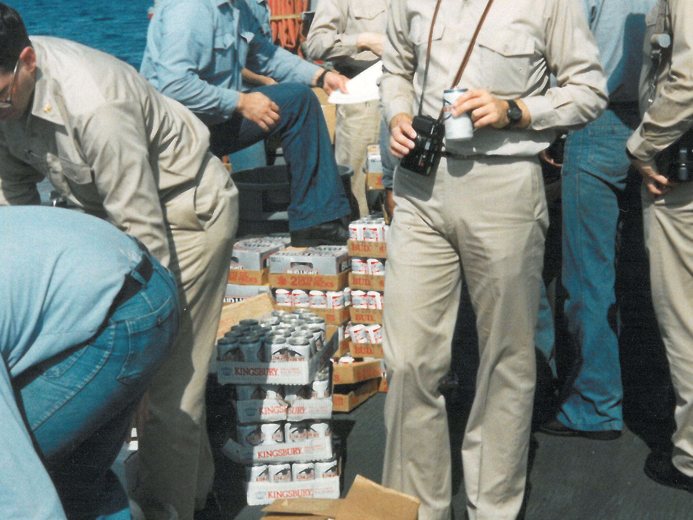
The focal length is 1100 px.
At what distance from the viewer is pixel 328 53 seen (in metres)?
7.30

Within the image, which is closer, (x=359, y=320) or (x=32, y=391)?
(x=32, y=391)

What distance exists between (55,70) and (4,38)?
0.28 m

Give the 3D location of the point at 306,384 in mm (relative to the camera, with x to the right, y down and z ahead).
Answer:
(-158, 496, 4406)

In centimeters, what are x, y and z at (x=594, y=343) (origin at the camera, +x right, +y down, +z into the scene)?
(106, 36, 475)

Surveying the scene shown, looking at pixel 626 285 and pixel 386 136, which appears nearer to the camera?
pixel 386 136

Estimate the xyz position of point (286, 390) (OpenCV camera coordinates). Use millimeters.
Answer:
(-247, 533, 4491)

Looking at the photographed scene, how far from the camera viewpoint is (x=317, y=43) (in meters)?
7.28

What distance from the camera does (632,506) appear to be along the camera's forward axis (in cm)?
425

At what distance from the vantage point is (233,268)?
228 inches

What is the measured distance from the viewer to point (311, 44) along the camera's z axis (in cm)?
734

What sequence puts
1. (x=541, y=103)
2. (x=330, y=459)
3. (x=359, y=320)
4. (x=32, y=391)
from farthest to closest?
1. (x=359, y=320)
2. (x=330, y=459)
3. (x=541, y=103)
4. (x=32, y=391)

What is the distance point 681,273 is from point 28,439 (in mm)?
2712

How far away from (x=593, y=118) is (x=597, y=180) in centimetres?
105

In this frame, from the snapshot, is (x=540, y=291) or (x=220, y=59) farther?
(x=220, y=59)

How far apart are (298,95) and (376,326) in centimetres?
138

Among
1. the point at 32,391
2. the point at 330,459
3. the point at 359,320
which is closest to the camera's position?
the point at 32,391

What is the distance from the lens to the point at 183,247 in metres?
3.79

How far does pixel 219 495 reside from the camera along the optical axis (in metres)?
4.53

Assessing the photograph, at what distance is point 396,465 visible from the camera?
3.83 meters

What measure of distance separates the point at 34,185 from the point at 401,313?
4.39ft

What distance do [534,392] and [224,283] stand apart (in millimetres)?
1261

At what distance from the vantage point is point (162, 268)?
2.99 metres
